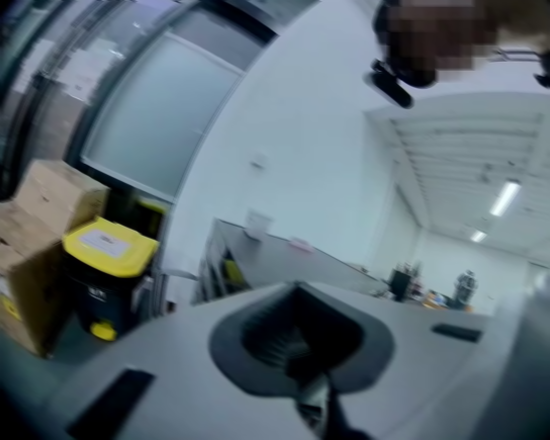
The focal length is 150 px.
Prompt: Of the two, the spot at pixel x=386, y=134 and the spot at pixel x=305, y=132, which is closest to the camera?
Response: the spot at pixel x=305, y=132

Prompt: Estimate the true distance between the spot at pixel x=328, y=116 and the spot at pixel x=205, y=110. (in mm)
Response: 1033 mm

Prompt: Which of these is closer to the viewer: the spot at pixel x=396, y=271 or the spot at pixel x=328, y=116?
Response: the spot at pixel x=328, y=116

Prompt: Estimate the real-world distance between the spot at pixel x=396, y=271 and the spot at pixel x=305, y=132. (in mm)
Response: 2998 mm

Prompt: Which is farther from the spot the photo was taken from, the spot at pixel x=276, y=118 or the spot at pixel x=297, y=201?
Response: the spot at pixel x=297, y=201

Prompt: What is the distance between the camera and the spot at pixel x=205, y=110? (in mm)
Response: 991 mm

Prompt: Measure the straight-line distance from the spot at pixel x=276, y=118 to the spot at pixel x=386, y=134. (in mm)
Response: 1613 mm

